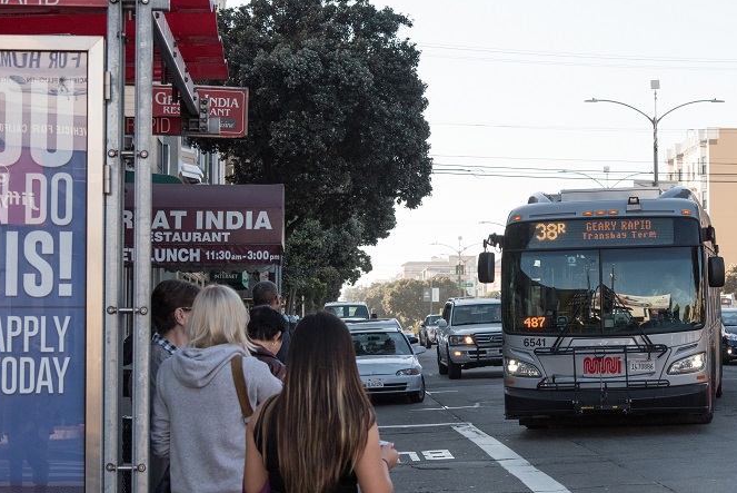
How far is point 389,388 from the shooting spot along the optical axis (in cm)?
2104

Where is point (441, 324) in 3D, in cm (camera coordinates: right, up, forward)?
(187, -198, 3104)

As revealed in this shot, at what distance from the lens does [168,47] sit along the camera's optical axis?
213 inches

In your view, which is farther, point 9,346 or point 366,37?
point 366,37

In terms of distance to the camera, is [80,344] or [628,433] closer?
[80,344]

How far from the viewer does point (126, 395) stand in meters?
6.96

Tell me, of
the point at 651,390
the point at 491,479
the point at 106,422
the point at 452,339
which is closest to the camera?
the point at 106,422

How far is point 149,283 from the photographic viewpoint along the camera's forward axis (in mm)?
4675

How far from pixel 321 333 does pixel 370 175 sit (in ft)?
88.3

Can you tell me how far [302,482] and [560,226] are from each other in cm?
1162

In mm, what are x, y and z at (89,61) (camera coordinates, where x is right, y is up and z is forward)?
(-1081, 715, 4762)

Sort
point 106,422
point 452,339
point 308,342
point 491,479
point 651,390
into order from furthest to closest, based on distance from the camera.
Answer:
point 452,339 > point 651,390 > point 491,479 > point 106,422 > point 308,342

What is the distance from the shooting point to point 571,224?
15044mm

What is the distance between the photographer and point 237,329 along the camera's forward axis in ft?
16.6

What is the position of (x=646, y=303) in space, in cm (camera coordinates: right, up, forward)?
(336, -69, 1467)

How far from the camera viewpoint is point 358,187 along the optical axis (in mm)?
30871

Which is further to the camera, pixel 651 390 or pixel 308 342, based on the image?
pixel 651 390

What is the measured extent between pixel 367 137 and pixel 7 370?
25.1 m

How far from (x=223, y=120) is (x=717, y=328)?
12.6 meters

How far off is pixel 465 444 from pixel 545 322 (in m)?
1.78

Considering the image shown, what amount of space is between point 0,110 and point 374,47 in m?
26.0

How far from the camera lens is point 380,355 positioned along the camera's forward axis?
22.2 m

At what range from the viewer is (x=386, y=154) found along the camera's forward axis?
29.9 metres
